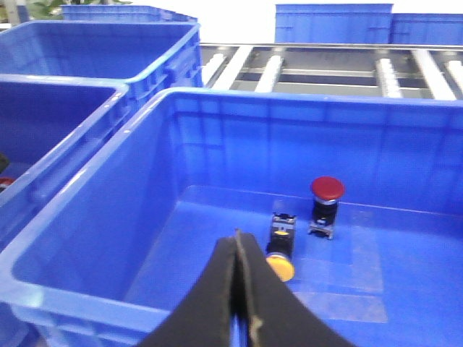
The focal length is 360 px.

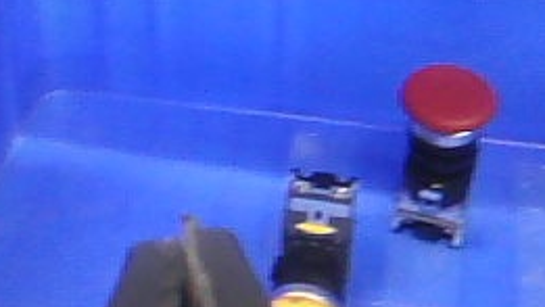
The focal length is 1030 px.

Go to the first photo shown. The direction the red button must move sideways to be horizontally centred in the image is left.
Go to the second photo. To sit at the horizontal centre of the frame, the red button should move left.
